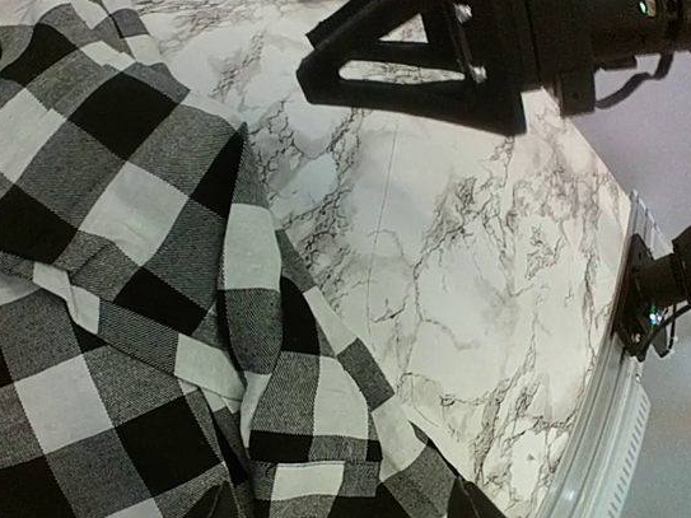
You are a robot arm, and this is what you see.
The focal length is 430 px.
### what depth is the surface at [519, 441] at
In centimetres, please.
28.6

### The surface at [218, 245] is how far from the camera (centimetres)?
19.5

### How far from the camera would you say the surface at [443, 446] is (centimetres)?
25.6

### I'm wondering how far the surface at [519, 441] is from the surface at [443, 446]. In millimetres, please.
76

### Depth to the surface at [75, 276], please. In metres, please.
0.165

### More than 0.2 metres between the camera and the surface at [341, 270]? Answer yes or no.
Yes

